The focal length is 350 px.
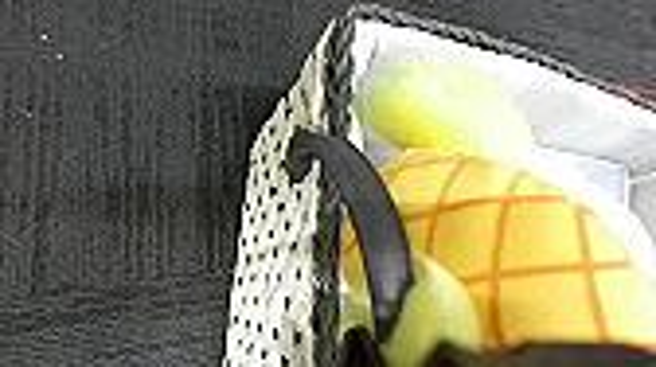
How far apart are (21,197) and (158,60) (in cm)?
15.0

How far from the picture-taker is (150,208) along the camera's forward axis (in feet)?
0.927

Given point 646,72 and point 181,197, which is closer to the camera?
point 181,197

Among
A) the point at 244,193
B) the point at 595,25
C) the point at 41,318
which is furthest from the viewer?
the point at 595,25

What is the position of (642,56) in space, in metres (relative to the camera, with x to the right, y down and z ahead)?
(0.629, -0.270, 0.685)

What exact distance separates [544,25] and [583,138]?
0.355 metres

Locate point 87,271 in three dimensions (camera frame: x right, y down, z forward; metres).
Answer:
(-0.174, 0.058, 0.257)

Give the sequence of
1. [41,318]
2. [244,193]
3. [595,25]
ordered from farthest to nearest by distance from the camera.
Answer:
[595,25] > [244,193] > [41,318]

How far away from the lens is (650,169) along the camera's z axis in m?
0.331

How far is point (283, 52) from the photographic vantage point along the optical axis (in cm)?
35.9

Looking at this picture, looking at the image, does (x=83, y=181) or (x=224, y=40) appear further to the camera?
(x=224, y=40)

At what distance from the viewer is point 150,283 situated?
10.76 inches

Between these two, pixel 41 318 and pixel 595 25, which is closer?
pixel 41 318

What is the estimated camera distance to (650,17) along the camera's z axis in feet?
2.393

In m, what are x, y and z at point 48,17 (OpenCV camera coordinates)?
(-0.219, -0.140, 0.277)

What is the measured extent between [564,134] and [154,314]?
1.253 feet

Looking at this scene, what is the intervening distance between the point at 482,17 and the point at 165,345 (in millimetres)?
562

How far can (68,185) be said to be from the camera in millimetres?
262

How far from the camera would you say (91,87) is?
0.281 meters

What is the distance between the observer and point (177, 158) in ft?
0.979

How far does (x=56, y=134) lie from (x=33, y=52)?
0.067 metres

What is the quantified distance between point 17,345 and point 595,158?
50.1 cm

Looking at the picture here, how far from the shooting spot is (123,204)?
0.275 meters
